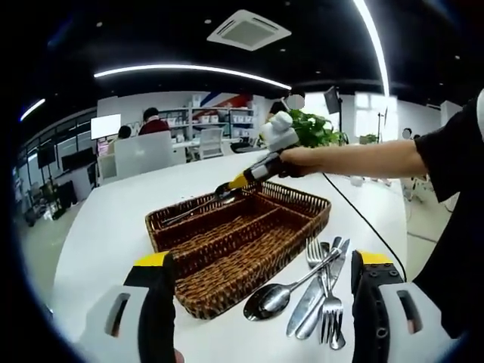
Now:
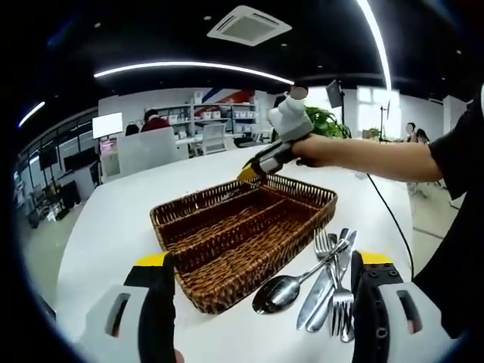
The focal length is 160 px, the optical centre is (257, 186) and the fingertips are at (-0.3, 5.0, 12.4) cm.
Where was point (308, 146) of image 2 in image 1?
[297, 155]
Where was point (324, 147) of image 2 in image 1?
[313, 155]
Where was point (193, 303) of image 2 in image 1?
[186, 309]
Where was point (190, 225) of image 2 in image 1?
[184, 232]
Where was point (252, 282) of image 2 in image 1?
[243, 289]
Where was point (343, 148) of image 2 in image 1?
[333, 155]
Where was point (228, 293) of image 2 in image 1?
[219, 300]
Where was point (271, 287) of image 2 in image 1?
[262, 294]
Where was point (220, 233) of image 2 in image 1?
[213, 240]
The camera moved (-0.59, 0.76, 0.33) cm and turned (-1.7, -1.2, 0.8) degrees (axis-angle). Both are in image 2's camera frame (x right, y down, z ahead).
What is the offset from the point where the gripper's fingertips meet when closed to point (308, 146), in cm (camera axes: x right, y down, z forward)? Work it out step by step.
In image 1: (297, 155)
Lens distortion: small
With the camera's turn undone = (297, 155) rotated by (1.7, 1.2, -0.8) degrees = (300, 149)
Parallax in x = 300 − 308 = -8 px, too small to triangulate
Depth ≈ 26.2 cm
Right of the camera ≈ 8.9 cm
Down from the camera ≈ -6.9 cm
Offset = (right, down, depth) − fingertips = (8.9, -6.9, 26.2) − (-0.3, 5.0, 12.4) = (9.2, -11.9, 13.8) cm
Between the fingers? no
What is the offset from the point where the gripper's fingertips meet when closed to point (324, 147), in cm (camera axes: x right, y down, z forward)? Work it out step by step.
In image 1: (313, 155)
Lens distortion: small
With the camera's turn undone = (313, 155) rotated by (1.7, 1.2, -0.8) degrees = (317, 149)
Parallax in x = 317 − 324 = -7 px, too small to triangulate
Depth ≈ 25.1 cm
Right of the camera ≈ 11.4 cm
Down from the camera ≈ -6.7 cm
Offset = (right, down, depth) − fingertips = (11.4, -6.7, 25.1) − (-0.3, 5.0, 12.4) = (11.7, -11.7, 12.7) cm
Between the fingers? no
